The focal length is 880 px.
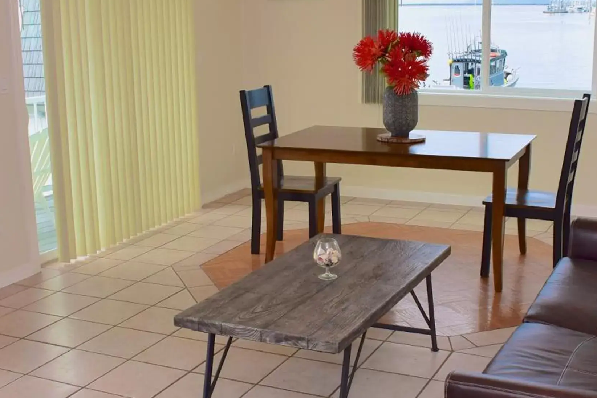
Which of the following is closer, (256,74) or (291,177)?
(291,177)

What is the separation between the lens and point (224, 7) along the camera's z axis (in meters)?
6.96

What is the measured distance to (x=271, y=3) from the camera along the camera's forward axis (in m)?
7.08

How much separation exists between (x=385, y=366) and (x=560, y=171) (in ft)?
8.61

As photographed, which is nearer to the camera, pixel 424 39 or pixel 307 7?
pixel 424 39

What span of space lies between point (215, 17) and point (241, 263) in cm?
240

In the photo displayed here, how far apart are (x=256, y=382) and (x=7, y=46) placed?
8.19ft

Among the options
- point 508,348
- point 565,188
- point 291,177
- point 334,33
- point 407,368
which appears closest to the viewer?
point 508,348

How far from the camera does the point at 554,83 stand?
6375 millimetres

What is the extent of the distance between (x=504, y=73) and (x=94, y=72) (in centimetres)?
299

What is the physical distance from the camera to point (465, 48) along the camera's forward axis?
6.62 metres

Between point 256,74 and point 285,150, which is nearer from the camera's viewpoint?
point 285,150

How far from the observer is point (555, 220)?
4.69m

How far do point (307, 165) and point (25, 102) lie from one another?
2829 millimetres

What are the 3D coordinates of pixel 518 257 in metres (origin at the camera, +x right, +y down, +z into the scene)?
(1.33, 0.35, 5.30)

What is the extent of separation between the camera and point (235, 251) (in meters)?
5.55

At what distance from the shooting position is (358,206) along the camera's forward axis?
676cm

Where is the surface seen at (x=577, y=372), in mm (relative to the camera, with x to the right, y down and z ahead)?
(846, 527, 2635)

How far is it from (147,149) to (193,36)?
1016 mm

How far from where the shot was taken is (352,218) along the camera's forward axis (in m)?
6.38

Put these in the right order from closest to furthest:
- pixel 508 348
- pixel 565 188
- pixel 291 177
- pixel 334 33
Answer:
pixel 508 348
pixel 565 188
pixel 291 177
pixel 334 33

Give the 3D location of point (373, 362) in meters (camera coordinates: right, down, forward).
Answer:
(0.33, 0.72, 3.81)

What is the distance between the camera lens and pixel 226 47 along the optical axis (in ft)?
23.1
